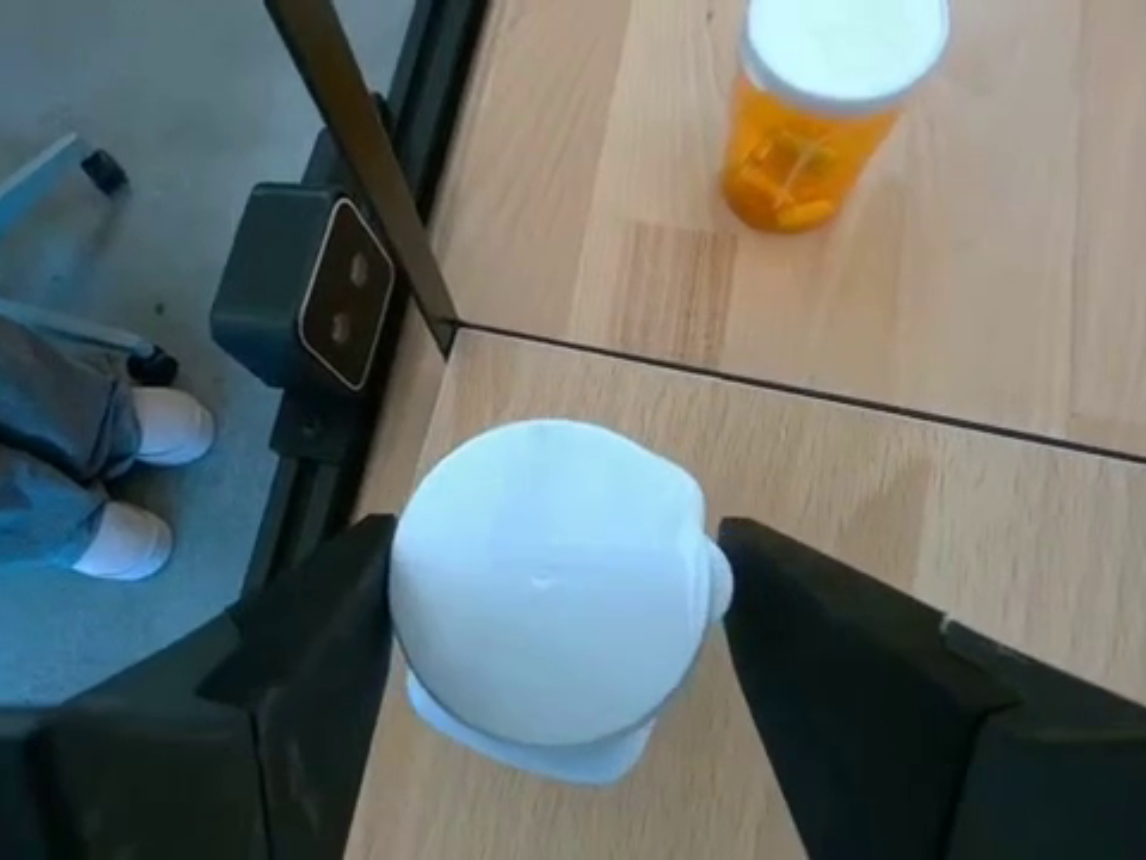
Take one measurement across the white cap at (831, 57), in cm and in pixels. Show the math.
Real span ≈ 4.3 cm
Edges: (743, 57), (939, 57)
Span in pixels = 939 - 743 = 196 px
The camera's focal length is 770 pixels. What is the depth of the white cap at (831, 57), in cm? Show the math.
Distance = focal length * real span / span in pixels = 770 * 4.3 / 196 = 16.9 cm
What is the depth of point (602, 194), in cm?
24.7
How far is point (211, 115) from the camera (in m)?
1.271
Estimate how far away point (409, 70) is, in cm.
26.2
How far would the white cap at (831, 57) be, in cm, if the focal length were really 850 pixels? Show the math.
Distance = focal length * real span / span in pixels = 850 * 4.3 / 196 = 18.6 cm
